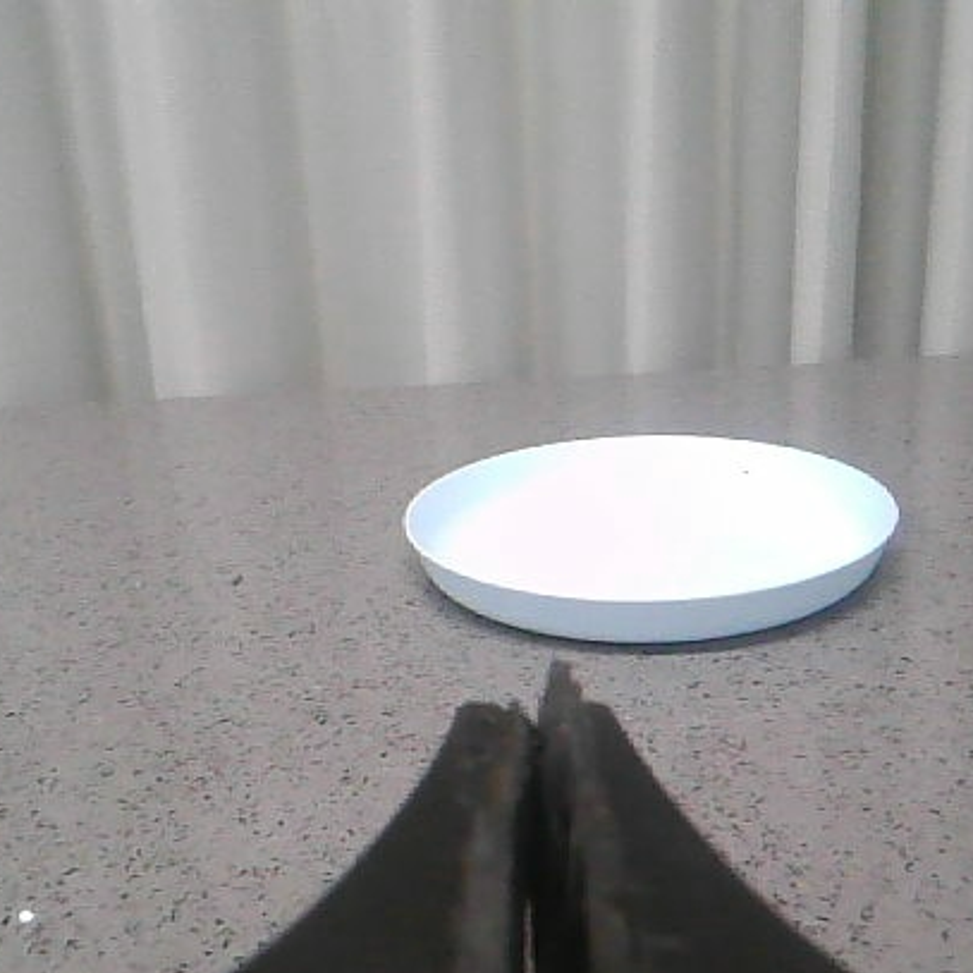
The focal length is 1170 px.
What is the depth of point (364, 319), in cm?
75.2
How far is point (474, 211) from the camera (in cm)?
72.6
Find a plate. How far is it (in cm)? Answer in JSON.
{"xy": [641, 536], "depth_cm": 47.3}
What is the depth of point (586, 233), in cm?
74.1
